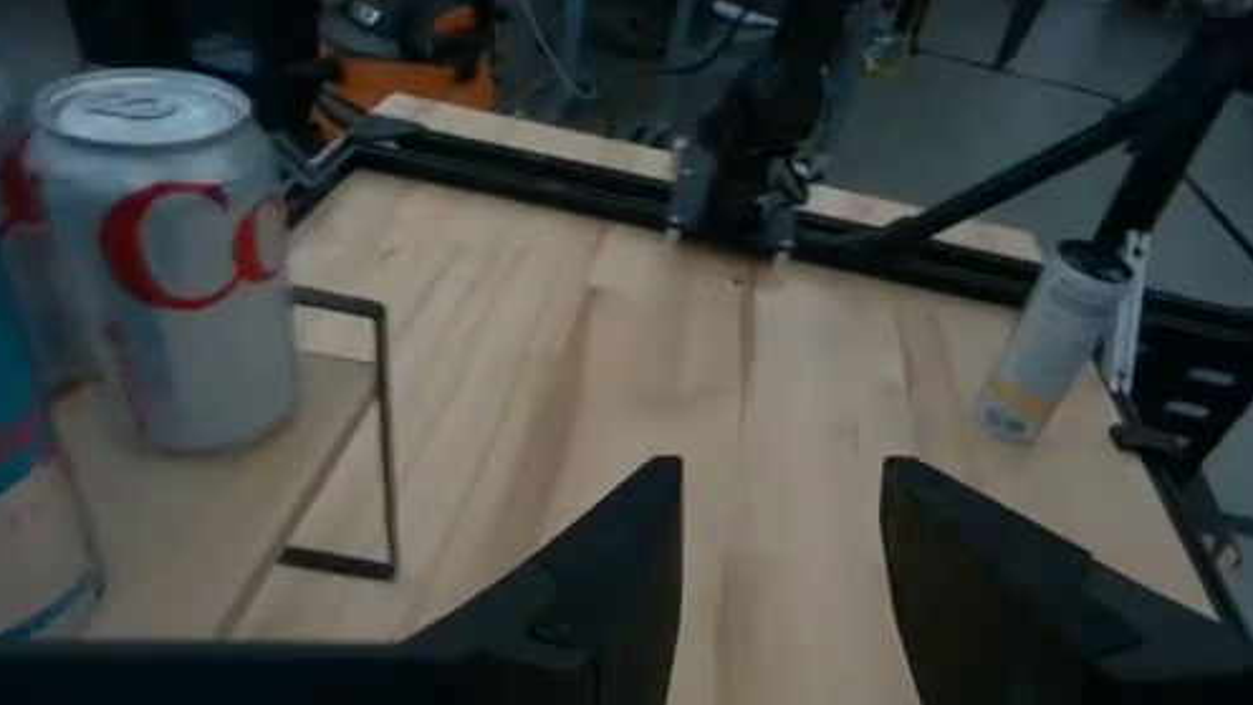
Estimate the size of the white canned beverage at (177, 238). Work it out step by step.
True size ≈ 13.1 cm
Edge pixels: (121, 71), (246, 443)
Apparent size = √((246 - 121)² + (443 - 71)²) = 392 px
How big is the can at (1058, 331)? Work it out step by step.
True size ≈ 16.1 cm
Edge pixels: (1005, 437), (1101, 248)
Apparent size = √((1101 - 1005)² + (437 - 248)²) = 212 px
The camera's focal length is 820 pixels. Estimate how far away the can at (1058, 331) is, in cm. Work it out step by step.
Distance = focal length × true size / apparent size = 820 × 16.1 / 212 = 62.3 cm
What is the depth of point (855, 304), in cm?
76.8
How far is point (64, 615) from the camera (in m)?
0.234
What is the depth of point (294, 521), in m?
0.296
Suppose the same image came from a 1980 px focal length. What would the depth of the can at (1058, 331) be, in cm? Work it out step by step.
Distance = focal length × true size / apparent size = 1980 × 16.1 / 212 = 150.4 cm
